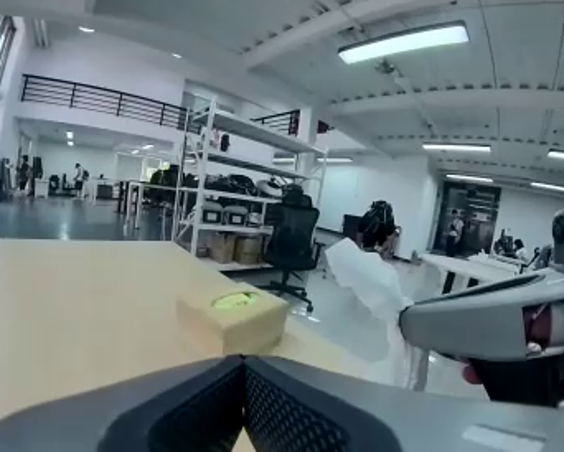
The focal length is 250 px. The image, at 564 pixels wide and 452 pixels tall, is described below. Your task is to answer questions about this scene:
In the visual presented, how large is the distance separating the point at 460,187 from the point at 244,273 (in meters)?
5.45

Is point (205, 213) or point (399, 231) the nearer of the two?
point (205, 213)

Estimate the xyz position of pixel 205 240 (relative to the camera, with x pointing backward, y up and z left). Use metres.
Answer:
(-2.851, -0.164, 0.907)

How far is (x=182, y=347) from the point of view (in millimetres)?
343

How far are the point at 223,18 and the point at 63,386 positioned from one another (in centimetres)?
300.8

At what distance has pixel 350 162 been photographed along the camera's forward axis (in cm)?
531.7

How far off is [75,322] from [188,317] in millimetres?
209

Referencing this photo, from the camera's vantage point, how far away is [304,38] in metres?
2.18

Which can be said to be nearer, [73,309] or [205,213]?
[73,309]

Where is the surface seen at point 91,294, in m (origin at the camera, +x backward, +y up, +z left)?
(-0.421, -0.144, 0.398)

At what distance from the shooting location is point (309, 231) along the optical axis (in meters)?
2.58

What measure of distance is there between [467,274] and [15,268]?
8.340 ft

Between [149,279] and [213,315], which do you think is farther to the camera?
[149,279]

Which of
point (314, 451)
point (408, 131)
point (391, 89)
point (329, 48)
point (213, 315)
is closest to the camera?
point (314, 451)

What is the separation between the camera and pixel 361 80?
3.16 meters

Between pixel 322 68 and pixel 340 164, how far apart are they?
8.407 ft

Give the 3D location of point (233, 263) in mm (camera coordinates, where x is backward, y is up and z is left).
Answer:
(-2805, -429, 556)

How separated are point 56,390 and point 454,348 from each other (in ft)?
1.25

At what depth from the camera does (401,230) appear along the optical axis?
5339 mm

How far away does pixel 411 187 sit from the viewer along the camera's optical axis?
17.162ft

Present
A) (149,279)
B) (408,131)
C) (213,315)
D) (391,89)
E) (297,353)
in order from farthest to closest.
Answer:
1. (408,131)
2. (391,89)
3. (149,279)
4. (297,353)
5. (213,315)

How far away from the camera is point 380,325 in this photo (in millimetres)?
2288

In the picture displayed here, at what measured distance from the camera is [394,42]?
1.79 meters
